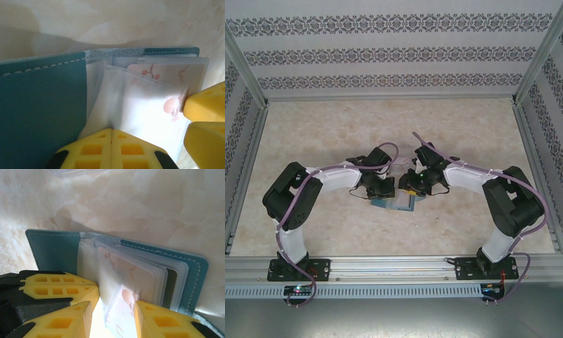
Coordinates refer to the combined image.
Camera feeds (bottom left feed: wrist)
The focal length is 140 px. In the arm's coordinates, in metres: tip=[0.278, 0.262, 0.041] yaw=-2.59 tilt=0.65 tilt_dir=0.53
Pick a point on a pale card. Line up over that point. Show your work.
Pale card: pixel (130, 281)
Going straight down, the gripper lands at: (124, 295)
Offset right in the picture ≈ 0.004 m
Offset up in the picture ≈ 0.015 m
Picture right, in the arm's axes = (cos(yaw), sin(yaw)) = (cos(-2.59), sin(-2.59)) = (-0.852, -0.524)
Picture up, in the arm's axes = (-sin(yaw), cos(yaw)) = (0.524, -0.852)
Move = offset right × picture right + offset up × picture up = 0.004 × (-0.852, -0.524) + 0.015 × (0.524, -0.852) = (0.004, -0.015) m
Goal = tip + move = (0.278, 0.262) + (0.004, -0.015) = (0.282, 0.247) m
Distance to move = √(0.004² + (-0.015)²) = 0.016 m
Lined up before the move (within 0.02 m)? 0.016 < 0.02, so yes
